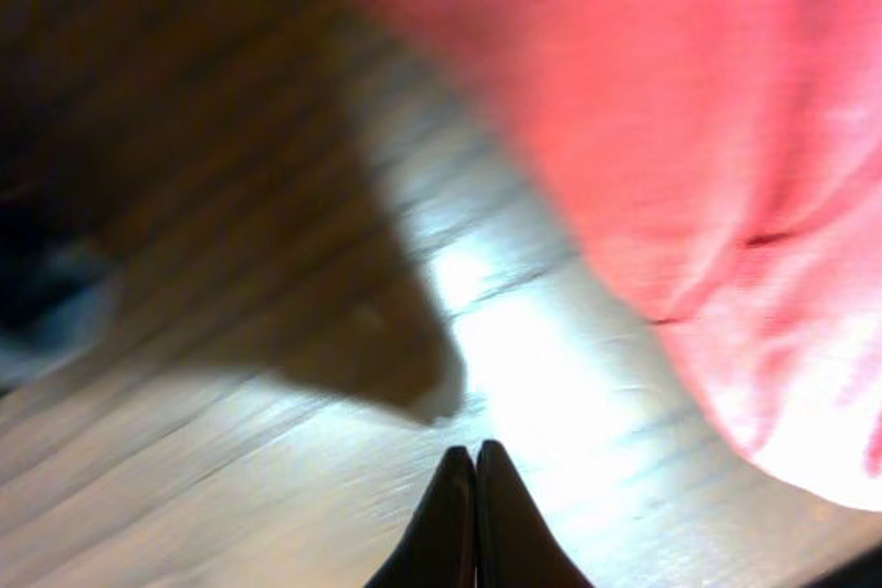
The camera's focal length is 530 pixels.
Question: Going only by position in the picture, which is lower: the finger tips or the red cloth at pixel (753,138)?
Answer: In the picture, the finger tips appear lower than the red cloth at pixel (753,138).

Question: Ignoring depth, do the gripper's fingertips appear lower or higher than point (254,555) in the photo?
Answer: The gripper's fingertips are higher in the photo.

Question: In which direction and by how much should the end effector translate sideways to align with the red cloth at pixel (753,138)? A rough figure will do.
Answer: That's 4cm to the right.

